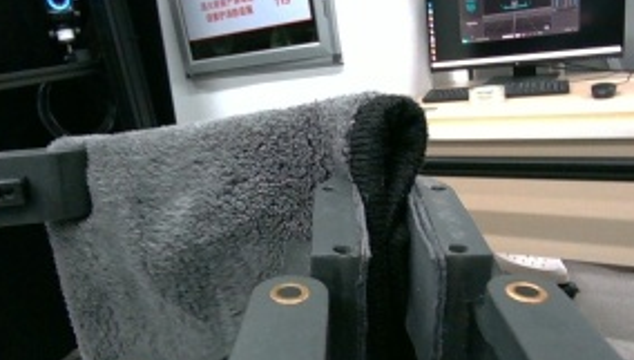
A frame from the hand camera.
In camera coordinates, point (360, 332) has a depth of 3.0 inches.
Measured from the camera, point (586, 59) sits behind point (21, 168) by 50.7 inches.
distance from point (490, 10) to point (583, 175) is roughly 34.4 inches
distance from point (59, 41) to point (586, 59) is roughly 62.4 inches
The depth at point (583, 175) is 34.9 inches.
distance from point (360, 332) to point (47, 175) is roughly 5.3 inches
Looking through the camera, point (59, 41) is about 57.1 inches away.
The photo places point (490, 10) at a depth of 61.6 inches.
